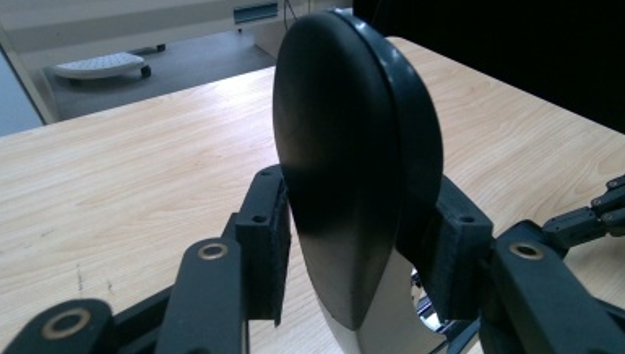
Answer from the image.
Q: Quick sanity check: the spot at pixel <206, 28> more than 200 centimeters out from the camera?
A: No.
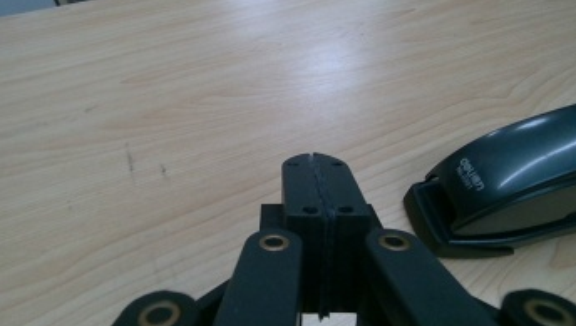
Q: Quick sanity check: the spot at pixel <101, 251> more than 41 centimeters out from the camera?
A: No.
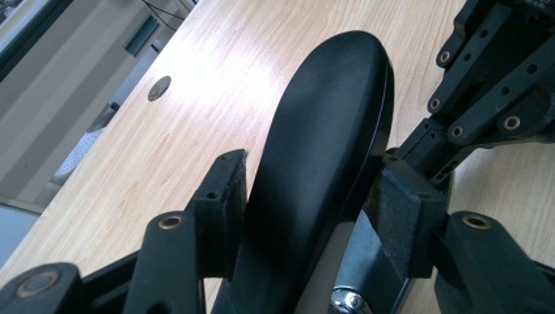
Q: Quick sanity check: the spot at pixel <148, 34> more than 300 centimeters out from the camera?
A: No.
